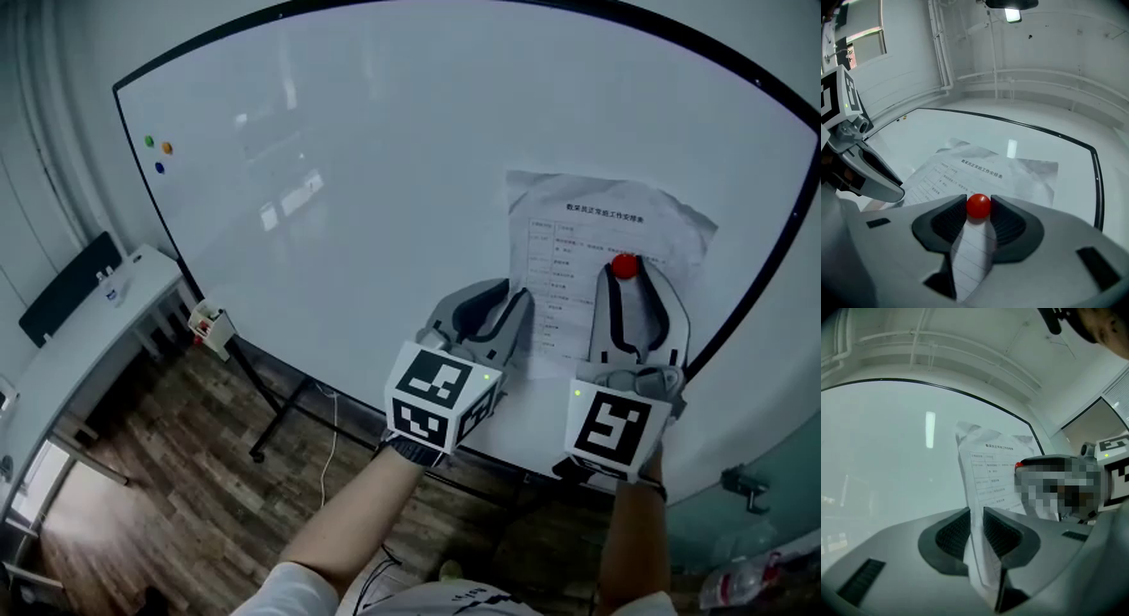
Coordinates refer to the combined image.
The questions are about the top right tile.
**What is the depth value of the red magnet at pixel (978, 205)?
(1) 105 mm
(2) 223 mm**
1

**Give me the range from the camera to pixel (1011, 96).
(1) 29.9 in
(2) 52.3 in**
2

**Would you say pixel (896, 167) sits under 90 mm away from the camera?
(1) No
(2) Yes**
1

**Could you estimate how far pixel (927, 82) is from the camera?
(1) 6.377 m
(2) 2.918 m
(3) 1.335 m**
3

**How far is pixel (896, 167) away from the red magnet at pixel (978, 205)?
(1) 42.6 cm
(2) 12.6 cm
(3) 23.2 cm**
3

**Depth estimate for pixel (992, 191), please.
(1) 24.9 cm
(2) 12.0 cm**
2

